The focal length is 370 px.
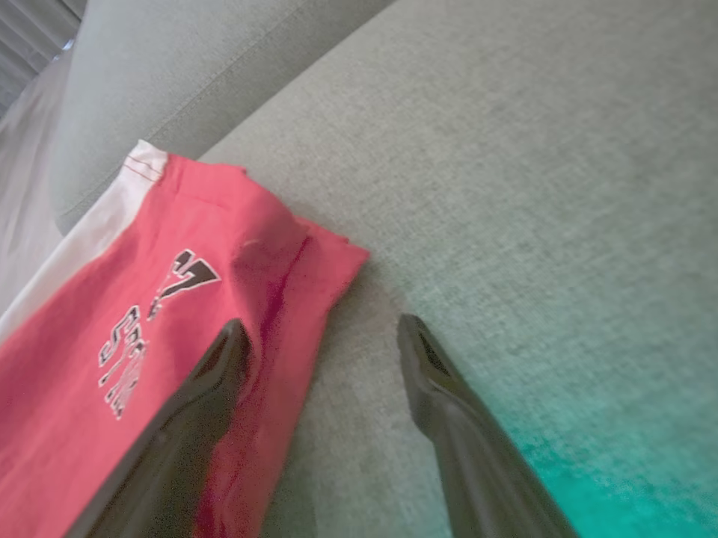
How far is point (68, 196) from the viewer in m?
0.379

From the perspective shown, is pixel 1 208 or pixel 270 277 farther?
pixel 1 208

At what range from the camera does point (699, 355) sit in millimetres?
74

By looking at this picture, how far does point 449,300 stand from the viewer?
0.098 metres

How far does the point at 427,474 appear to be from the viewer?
0.080 metres

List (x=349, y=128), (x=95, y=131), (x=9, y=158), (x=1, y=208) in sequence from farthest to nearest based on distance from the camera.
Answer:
1. (x=9, y=158)
2. (x=1, y=208)
3. (x=95, y=131)
4. (x=349, y=128)

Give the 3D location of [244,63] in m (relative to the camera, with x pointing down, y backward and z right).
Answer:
(-0.188, -0.341, -0.104)

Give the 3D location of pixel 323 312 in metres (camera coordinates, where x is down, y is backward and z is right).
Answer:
(0.013, -0.107, -0.010)

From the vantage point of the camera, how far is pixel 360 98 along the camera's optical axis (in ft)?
0.531

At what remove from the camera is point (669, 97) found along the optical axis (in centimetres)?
10.2

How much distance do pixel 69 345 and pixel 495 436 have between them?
0.167 meters

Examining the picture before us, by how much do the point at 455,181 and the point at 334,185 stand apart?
0.044 meters

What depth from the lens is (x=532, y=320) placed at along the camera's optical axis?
0.290ft

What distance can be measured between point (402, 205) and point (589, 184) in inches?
1.92

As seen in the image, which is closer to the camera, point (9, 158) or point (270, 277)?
point (270, 277)

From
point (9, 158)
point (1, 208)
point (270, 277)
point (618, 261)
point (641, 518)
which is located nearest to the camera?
point (641, 518)

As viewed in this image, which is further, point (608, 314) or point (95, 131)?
point (95, 131)

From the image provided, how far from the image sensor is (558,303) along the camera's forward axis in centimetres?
8.8

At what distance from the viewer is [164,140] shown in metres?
0.356

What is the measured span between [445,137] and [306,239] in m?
0.056

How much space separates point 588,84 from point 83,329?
20.5 centimetres

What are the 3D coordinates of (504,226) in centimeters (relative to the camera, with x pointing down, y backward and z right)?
(-1.1, -10.3, 3.8)

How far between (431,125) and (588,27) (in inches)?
2.18
